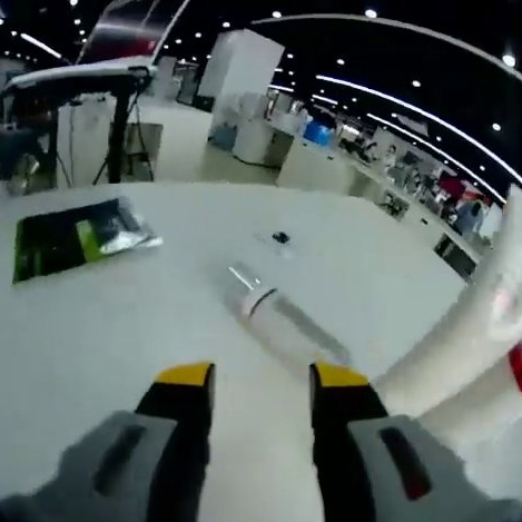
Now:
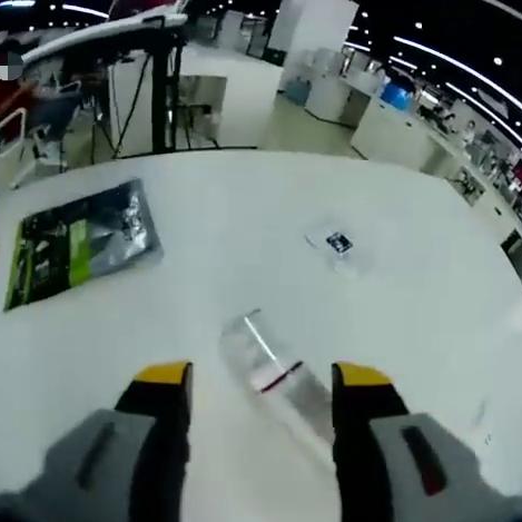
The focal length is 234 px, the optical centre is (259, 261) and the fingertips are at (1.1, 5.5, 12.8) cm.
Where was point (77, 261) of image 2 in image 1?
[87, 245]
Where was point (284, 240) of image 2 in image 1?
[244, 237]
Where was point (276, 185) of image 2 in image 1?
[232, 205]
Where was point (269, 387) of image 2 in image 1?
[253, 312]
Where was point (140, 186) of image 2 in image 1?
[128, 200]
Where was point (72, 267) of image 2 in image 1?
[85, 249]
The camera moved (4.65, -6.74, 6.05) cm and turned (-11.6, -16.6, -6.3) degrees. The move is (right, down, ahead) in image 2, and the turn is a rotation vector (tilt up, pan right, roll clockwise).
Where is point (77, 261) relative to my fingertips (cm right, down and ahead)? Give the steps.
Match in image 1: (87, 245)
Lens distortion: too large to triangulate
Depth by eye ~ 14.5 cm
Right of the camera ~ -14.6 cm
Down from the camera ~ 0.0 cm
Offset = (right, down, depth) - fingertips = (-14.6, 0.0, 14.5) - (1.1, 5.5, 12.8) = (-15.7, -5.5, 1.7) cm
Between the fingers? no
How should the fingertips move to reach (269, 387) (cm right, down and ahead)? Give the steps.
Match in image 1: (253, 312)
Lens distortion: too large to triangulate
Depth by eye ~ 13.0 cm
Right of the camera ~ 0.6 cm
Down from the camera ~ 7.9 cm
Offset = (right, down, depth) - fingertips = (0.6, 7.9, 13.0) - (1.1, 5.5, 12.8) = (-0.5, 2.4, 0.2) cm
Between the fingers? no
